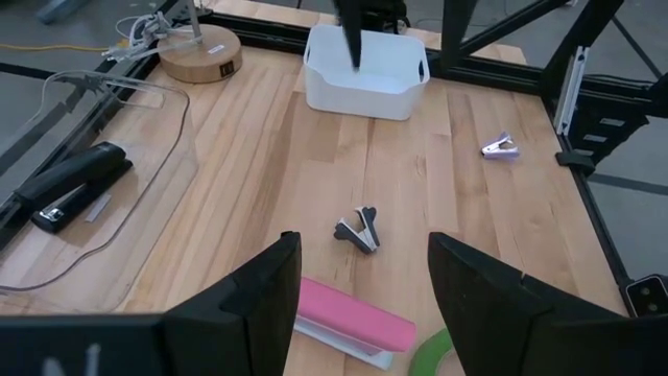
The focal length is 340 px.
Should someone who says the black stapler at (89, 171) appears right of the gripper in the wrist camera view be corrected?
yes
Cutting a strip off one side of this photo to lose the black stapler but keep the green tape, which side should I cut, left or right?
left
